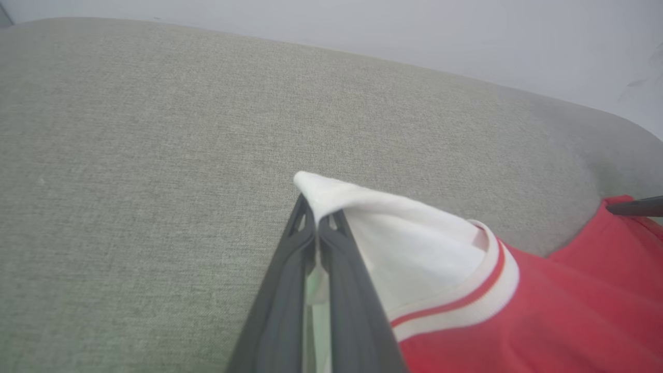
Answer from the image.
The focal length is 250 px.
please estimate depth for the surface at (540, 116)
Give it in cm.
33.0 centimetres
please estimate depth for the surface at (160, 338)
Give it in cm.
11.9 centimetres
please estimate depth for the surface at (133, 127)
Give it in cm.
18.8 centimetres
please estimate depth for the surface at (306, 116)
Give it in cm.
23.3 centimetres
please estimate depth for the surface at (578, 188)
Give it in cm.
25.0 centimetres
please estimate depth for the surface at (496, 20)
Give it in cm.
47.1 centimetres
